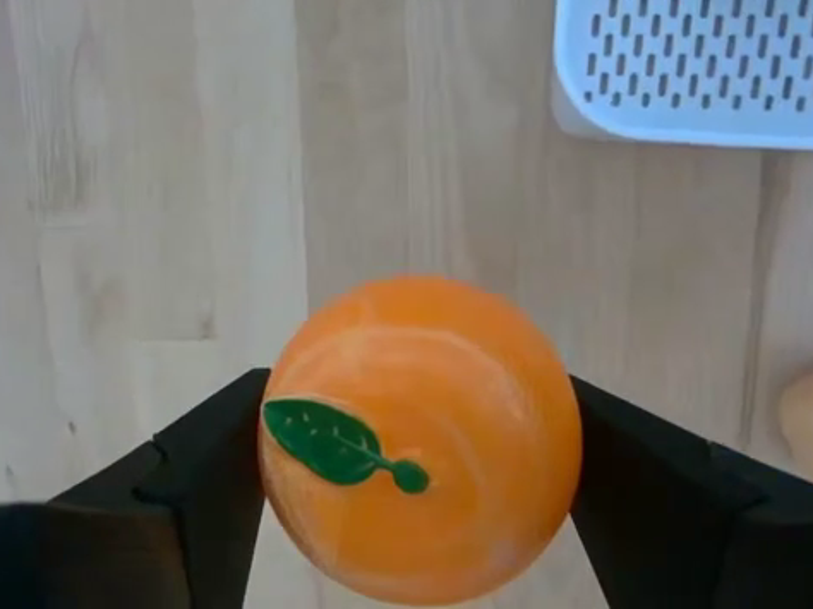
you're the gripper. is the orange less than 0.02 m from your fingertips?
No

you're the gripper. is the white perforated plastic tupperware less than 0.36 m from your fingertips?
Yes

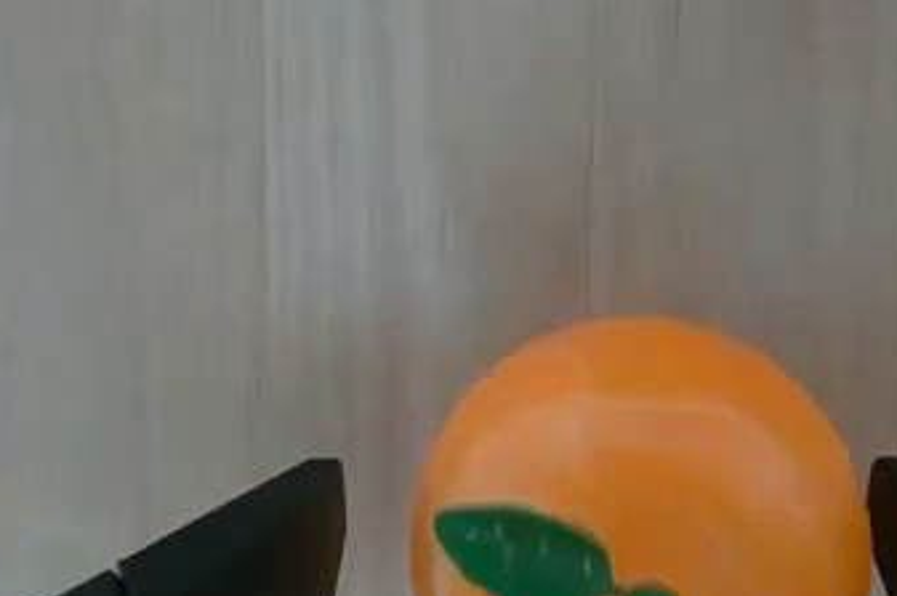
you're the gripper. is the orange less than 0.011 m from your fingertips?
No

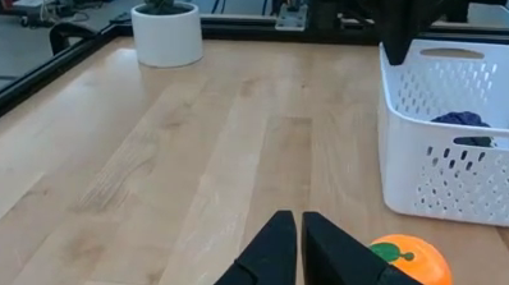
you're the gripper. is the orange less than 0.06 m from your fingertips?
No

